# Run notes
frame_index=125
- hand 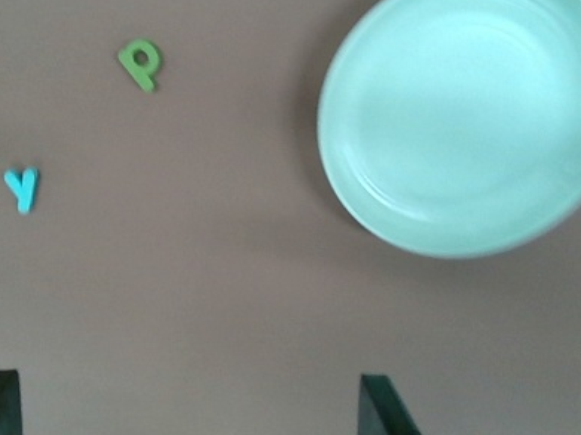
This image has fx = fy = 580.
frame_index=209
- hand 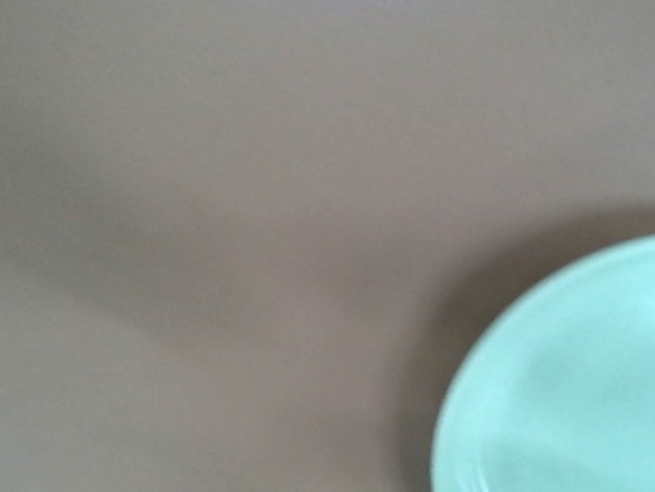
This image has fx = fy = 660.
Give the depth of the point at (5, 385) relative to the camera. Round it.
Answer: 30 centimeters
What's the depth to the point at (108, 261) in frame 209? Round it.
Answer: 28 centimeters
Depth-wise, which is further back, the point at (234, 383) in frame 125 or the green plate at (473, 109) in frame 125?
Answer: The point at (234, 383) in frame 125
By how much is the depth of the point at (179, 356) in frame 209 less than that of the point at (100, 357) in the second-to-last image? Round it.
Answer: 20 centimeters
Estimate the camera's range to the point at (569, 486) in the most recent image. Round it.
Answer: 27 centimeters
